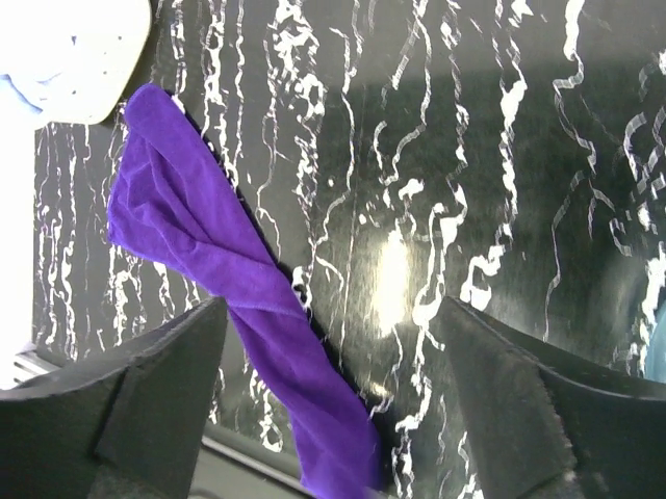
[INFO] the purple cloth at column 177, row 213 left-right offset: Left: 18.1cm
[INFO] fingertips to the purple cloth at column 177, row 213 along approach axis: 25.7cm
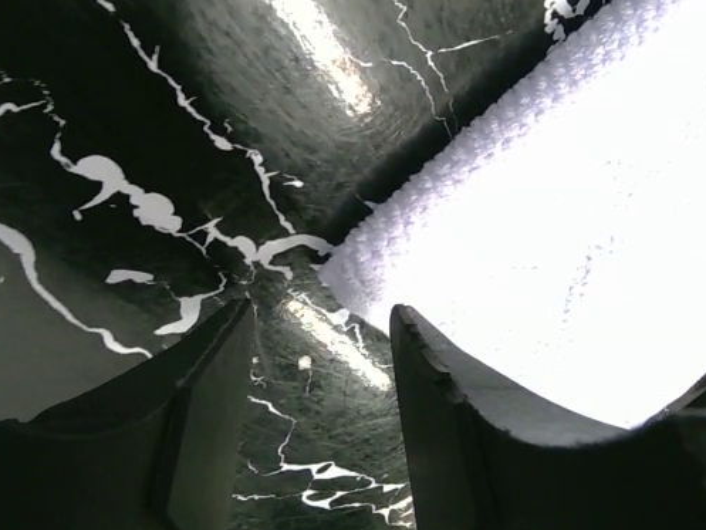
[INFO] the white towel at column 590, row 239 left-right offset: Right: 9.1cm
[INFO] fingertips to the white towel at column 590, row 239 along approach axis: 4.2cm
